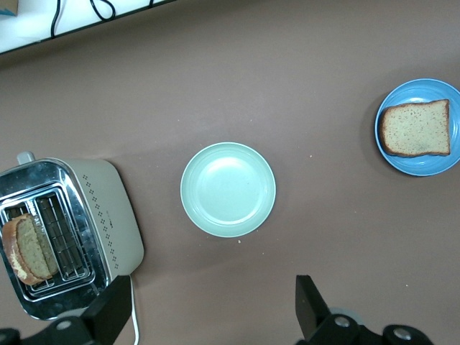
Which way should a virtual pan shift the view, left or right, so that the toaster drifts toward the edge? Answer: right
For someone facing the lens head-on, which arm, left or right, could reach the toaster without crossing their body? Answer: right
